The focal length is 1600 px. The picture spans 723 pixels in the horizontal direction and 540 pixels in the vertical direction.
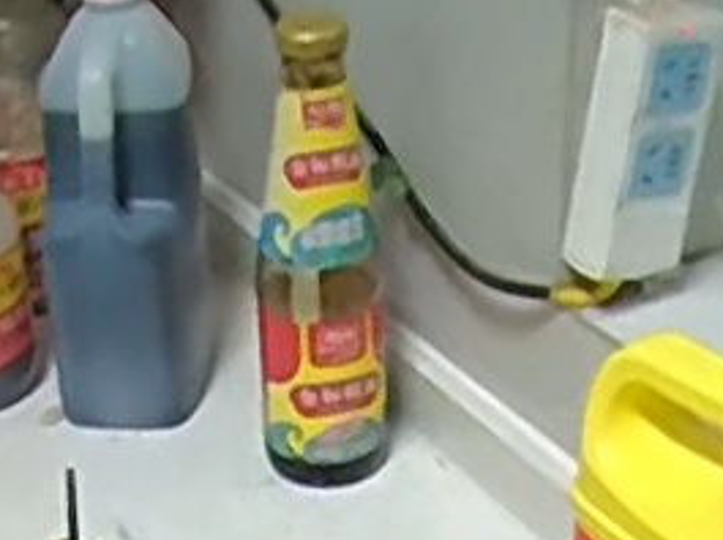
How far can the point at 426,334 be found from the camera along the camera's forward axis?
3.288ft

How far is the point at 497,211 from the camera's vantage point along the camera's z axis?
872mm

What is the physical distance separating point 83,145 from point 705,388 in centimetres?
46.8

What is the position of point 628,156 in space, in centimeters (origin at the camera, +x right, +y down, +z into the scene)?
(12.5, -5.3, 78.4)

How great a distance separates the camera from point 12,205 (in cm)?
115.2

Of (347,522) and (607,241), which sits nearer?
(607,241)

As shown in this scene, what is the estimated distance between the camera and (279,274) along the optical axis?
2.990 ft

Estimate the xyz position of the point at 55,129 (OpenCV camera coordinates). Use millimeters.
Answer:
(-187, -86, 975)

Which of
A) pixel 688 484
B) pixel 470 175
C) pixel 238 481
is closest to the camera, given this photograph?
pixel 688 484

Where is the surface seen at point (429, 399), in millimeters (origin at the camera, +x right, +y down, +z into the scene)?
(42, 80, 997)

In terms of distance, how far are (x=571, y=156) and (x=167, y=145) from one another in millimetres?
296

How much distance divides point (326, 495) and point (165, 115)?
0.250m

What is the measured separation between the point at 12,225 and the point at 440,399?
359 millimetres

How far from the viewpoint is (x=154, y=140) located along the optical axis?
1010mm

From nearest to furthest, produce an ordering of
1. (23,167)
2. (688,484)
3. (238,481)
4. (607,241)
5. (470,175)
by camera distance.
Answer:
(688,484) → (607,241) → (470,175) → (238,481) → (23,167)

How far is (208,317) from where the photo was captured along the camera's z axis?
106.7 centimetres

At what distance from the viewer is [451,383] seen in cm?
97.4

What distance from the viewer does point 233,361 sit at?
1076mm

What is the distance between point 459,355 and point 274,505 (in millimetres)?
148

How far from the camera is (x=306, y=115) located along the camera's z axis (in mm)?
852

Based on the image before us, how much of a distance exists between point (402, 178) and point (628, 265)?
182mm

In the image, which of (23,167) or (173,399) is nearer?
(173,399)
